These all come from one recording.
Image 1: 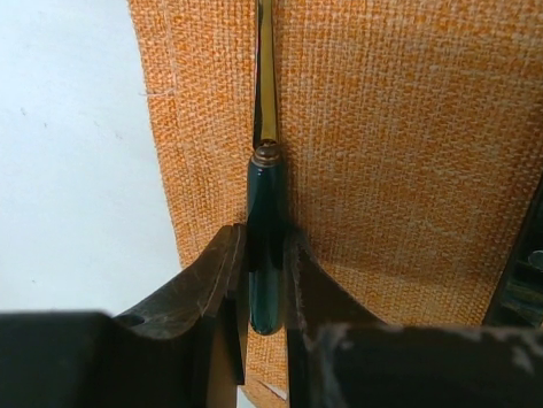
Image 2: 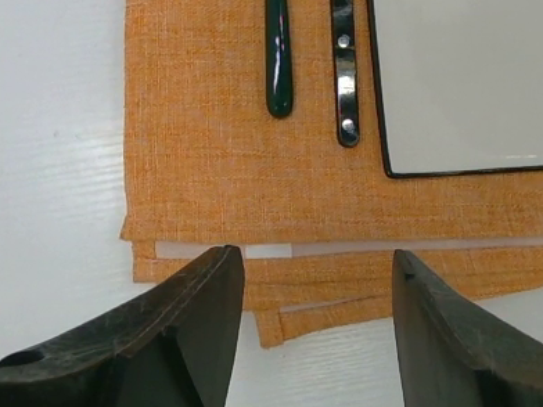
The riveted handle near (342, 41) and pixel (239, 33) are 5.6cm apart.
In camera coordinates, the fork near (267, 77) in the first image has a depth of 11.0cm.
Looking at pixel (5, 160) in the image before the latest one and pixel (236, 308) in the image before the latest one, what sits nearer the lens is pixel (236, 308) in the image before the latest one.
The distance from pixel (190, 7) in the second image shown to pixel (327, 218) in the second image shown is 13.6cm.
